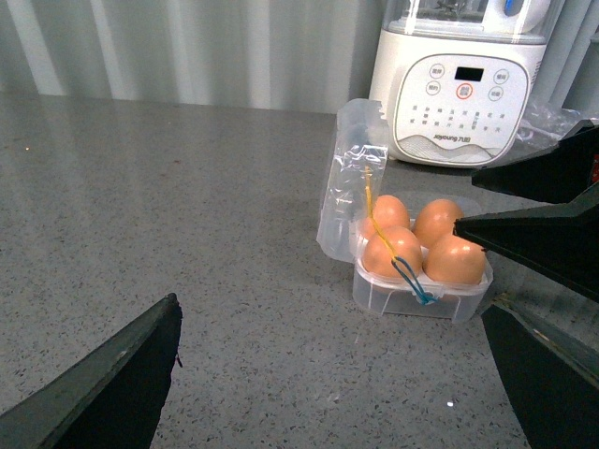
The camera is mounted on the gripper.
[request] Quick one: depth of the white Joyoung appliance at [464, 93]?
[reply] 0.458 metres
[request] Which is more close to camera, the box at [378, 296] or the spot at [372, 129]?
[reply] the spot at [372, 129]
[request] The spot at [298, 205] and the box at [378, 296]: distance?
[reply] 0.181 metres
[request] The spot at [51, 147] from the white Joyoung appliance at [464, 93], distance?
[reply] 0.575 metres
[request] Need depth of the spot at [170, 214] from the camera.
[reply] 0.398 metres
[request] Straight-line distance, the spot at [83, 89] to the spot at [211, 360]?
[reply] 0.761 metres
